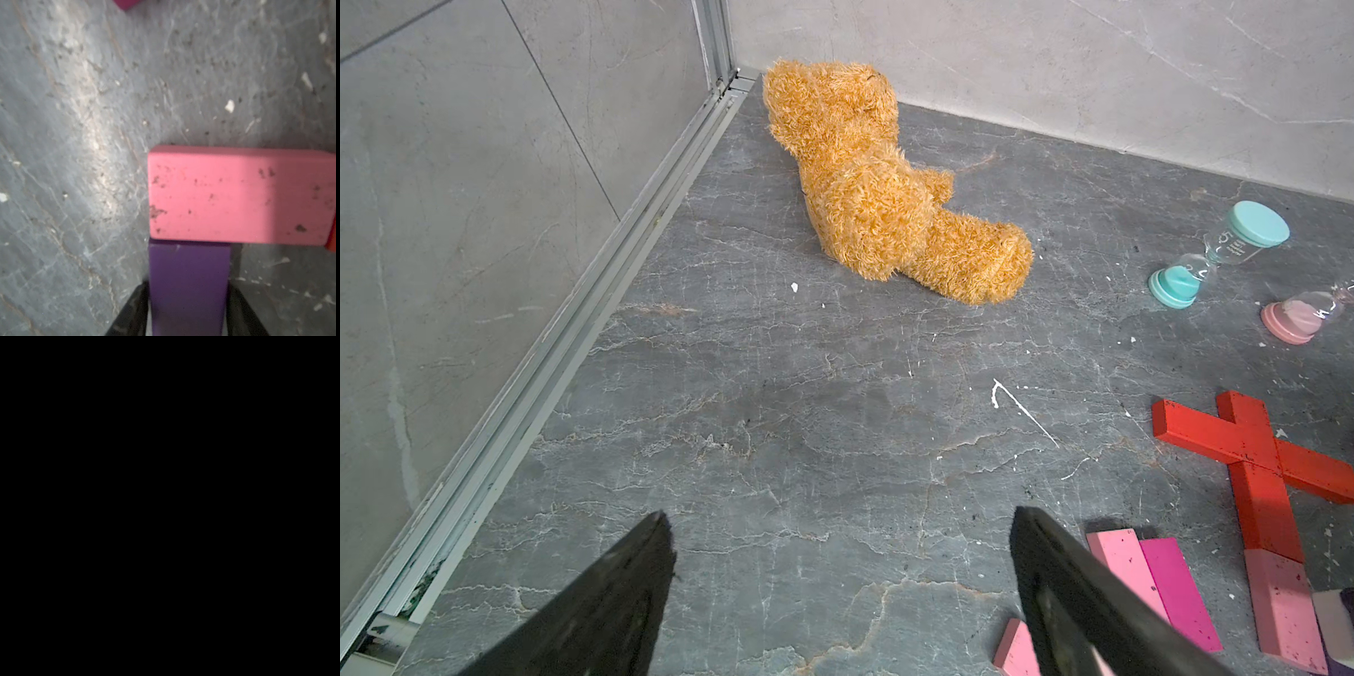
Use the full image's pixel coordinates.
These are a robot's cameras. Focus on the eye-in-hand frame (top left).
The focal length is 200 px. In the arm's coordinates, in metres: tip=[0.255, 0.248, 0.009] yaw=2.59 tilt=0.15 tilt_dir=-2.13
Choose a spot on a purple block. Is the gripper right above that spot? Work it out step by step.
Purple block: pixel (188, 296)
Going straight down, the gripper lands at: (191, 295)
Offset right in the picture ~ -0.001 m
Offset up in the picture ~ 0.013 m
Picture right, in the arm's axes = (cos(yaw), sin(yaw)) = (cos(2.59), sin(2.59)) = (-0.852, 0.524)
Picture up, in the arm's axes = (-sin(yaw), cos(yaw)) = (-0.524, -0.852)
Move = offset right * picture right + offset up * picture up = -0.001 * (-0.852, 0.524) + 0.013 * (-0.524, -0.852) = (-0.006, -0.012) m
Target = tip + move = (0.255, 0.248) + (-0.006, -0.012) = (0.249, 0.236) m
Length of the move = sqrt((-0.006)**2 + (-0.012)**2) = 0.013 m
Lined up (within 0.02 m)? 0.013 < 0.02, so yes
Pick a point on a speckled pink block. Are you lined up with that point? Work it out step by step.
Speckled pink block: pixel (242, 196)
Going straight down, the gripper lands at: (191, 295)
Offset right in the picture ~ 0.016 m
Offset up in the picture ~ 0.054 m
Picture right, in the arm's axes = (cos(yaw), sin(yaw)) = (cos(2.59), sin(2.59)) = (-0.852, 0.524)
Picture up, in the arm's axes = (-sin(yaw), cos(yaw)) = (-0.524, -0.852)
Move = offset right * picture right + offset up * picture up = 0.016 * (-0.852, 0.524) + 0.054 * (-0.524, -0.852) = (-0.042, -0.038) m
Target = tip + move = (0.255, 0.248) + (-0.042, -0.038) = (0.213, 0.210) m
Length of the move = sqrt((-0.042)**2 + (-0.038)**2) = 0.057 m
Lined up (within 0.02 m)? 0.057 >= 0.02, so no
